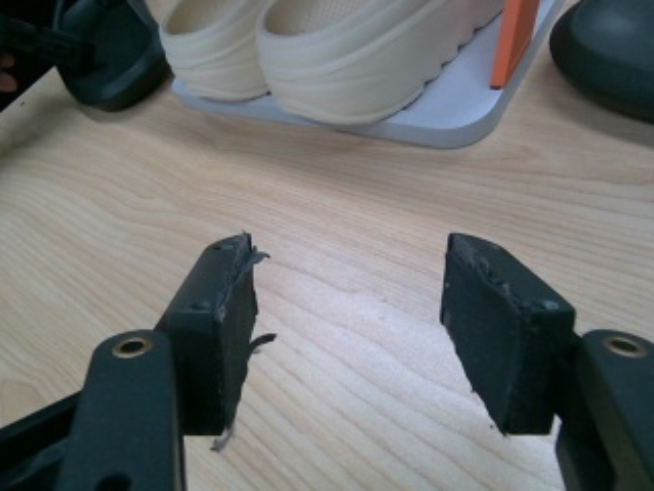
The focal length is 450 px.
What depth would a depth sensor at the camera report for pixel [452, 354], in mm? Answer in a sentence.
From the viewpoint of this photo, pixel [452, 354] is 162 mm away.
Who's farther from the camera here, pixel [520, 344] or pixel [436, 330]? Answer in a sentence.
Comparing pixel [520, 344] with pixel [436, 330], the object at greater depth is pixel [436, 330].
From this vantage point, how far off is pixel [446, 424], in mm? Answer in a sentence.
Relative to the camera, pixel [446, 424] sits at a depth of 150 mm.
